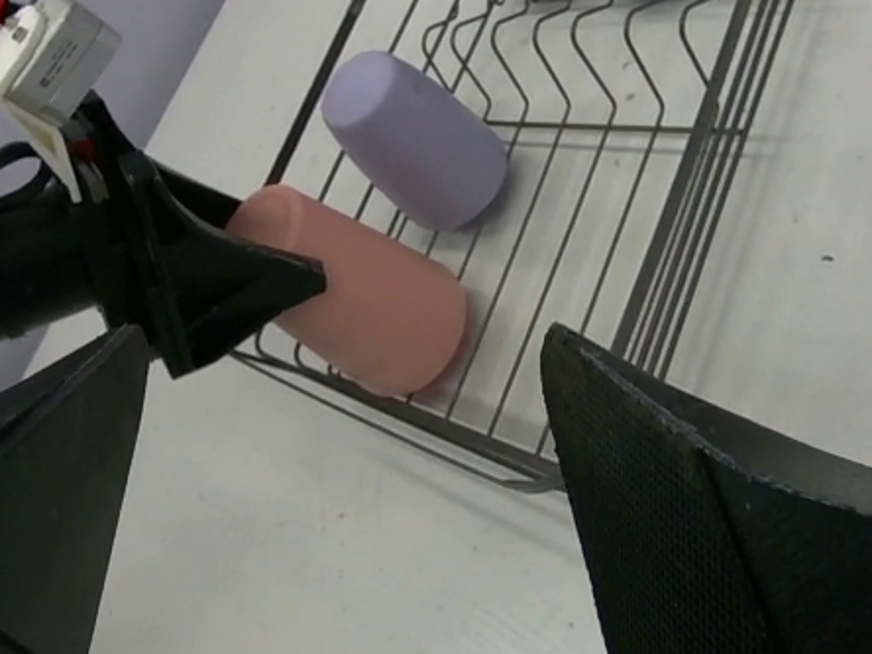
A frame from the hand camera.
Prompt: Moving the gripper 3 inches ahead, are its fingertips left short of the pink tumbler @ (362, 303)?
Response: Yes.

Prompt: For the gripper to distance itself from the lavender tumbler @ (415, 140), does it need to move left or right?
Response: Left.

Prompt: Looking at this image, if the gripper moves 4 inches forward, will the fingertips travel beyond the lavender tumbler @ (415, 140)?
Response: No.

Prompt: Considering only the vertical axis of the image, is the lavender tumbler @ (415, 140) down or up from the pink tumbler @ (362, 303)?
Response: Up.

